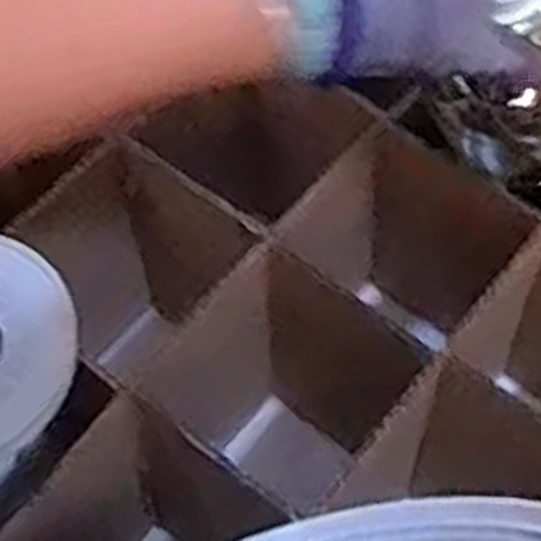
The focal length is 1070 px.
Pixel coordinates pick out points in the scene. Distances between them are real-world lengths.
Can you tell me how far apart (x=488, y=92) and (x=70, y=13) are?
0.250 metres

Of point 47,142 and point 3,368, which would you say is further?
point 3,368

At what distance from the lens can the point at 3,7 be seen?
1.201 ft

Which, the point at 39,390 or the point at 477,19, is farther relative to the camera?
the point at 39,390

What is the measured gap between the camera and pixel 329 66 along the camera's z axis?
42.8 centimetres

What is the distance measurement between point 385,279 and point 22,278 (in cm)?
29.2

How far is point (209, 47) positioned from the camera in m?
0.403

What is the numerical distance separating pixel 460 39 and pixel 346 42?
57 millimetres

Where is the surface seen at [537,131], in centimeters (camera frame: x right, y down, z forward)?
(13.8, -7.2, 54.4)

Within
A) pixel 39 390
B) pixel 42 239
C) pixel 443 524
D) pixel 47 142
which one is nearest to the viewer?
pixel 443 524

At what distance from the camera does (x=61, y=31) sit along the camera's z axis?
376 millimetres

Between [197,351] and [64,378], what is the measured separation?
0.083 m

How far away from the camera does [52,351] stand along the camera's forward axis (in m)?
0.519

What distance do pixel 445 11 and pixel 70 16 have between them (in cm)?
15.8

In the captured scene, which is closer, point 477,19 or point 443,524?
point 443,524

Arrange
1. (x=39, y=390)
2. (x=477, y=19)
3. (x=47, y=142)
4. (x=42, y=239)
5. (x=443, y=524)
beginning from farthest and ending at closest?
(x=42, y=239)
(x=39, y=390)
(x=477, y=19)
(x=47, y=142)
(x=443, y=524)

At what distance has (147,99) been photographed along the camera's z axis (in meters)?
0.402

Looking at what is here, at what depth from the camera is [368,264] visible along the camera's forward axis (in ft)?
2.421

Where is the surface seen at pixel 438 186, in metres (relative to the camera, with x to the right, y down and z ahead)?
(0.115, -0.057, 0.720)

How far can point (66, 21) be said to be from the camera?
37.7cm

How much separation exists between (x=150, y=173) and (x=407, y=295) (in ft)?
0.735

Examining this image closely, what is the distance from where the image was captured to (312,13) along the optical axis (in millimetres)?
414

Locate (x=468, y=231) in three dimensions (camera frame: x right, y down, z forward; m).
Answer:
(0.136, -0.027, 0.725)
